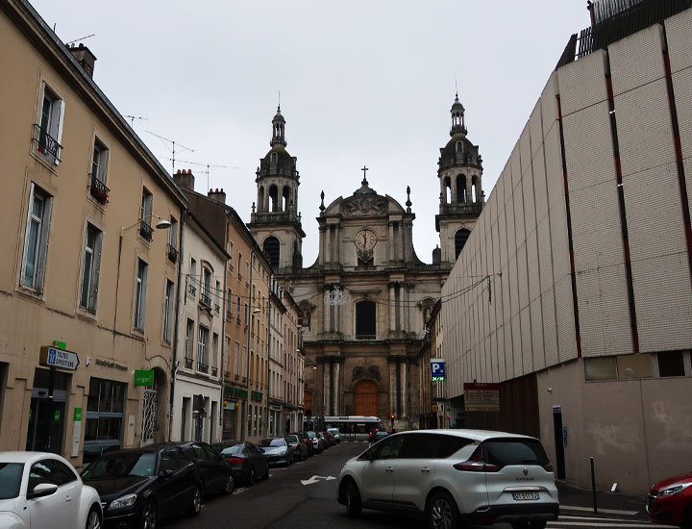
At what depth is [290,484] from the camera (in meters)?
17.9

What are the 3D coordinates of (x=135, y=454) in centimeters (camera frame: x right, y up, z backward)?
(-376, -340, -1138)

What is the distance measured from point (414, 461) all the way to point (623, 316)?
8.90m

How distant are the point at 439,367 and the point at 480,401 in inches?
707

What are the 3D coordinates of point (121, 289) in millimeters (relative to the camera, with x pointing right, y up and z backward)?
(-6316, -690, -17859)

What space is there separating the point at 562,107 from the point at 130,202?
42.3 ft

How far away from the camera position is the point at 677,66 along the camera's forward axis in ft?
51.8

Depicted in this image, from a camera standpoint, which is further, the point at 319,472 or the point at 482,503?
the point at 319,472

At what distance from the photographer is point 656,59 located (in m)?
16.3

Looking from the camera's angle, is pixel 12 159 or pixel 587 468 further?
pixel 587 468

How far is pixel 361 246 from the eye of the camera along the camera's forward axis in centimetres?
7150

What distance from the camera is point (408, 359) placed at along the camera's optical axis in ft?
221

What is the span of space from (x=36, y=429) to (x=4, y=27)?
8.26 m

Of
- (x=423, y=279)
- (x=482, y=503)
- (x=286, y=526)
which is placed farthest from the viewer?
(x=423, y=279)

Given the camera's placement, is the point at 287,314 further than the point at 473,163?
No

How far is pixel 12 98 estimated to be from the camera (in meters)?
12.5

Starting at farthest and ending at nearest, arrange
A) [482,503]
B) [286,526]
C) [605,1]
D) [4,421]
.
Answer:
[605,1] > [4,421] > [286,526] > [482,503]

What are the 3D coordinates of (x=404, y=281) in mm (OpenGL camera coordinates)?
(6271, -1814, -68438)

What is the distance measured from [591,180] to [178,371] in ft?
48.6

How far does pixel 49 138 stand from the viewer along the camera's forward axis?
14.0m

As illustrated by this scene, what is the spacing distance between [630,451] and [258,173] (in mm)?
63263

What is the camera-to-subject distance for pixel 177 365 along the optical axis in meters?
22.2

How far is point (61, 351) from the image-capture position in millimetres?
14039
